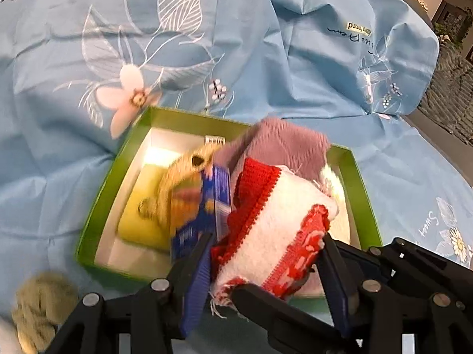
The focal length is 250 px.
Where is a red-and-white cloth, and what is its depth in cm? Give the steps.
Pixel: (280, 219)
Endpoints: (228, 227), (314, 259)
Size in the image = √((314 − 228)² + (259 − 227)²) = 92 px
Physical size ≈ 3.9 cm
Distance from the camera = focal length × physical size / size in the image = 250 × 3.9 / 92 = 10.6 cm
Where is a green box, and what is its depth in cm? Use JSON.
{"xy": [182, 131], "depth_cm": 29.2}
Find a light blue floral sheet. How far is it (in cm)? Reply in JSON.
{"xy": [182, 30], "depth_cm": 23.6}
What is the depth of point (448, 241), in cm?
37.2
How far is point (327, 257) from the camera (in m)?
0.097
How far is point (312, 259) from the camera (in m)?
0.101
